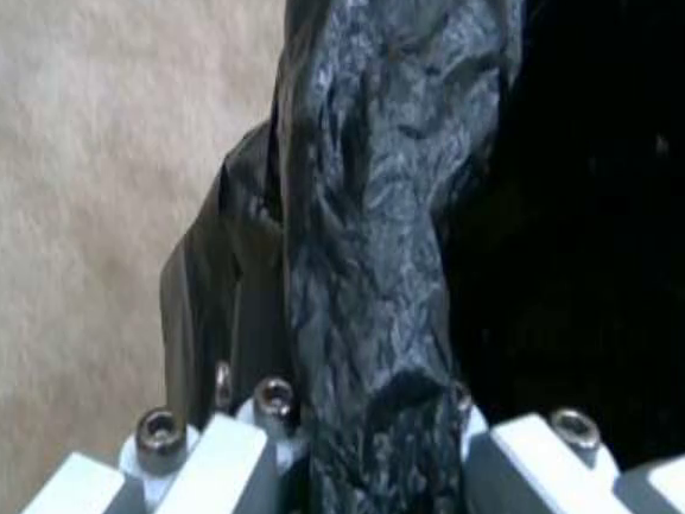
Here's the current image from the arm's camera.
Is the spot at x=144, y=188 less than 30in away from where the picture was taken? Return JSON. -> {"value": true}
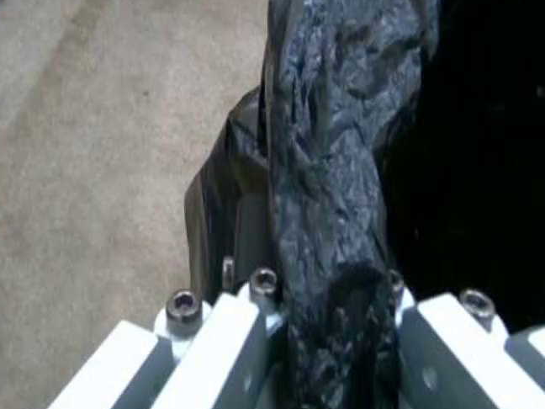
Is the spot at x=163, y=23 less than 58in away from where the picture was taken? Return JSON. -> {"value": true}
